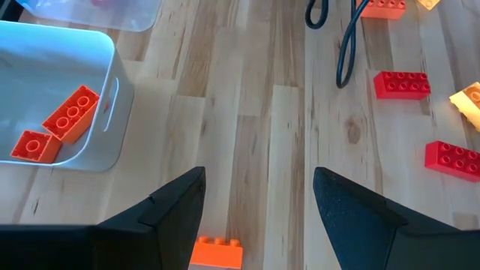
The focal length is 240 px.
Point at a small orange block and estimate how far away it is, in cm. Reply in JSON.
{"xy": [37, 147], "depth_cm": 26.0}
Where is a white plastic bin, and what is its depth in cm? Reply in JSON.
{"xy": [55, 58], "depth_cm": 29.0}
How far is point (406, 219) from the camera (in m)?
0.064
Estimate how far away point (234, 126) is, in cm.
30.8
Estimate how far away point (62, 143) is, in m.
0.280
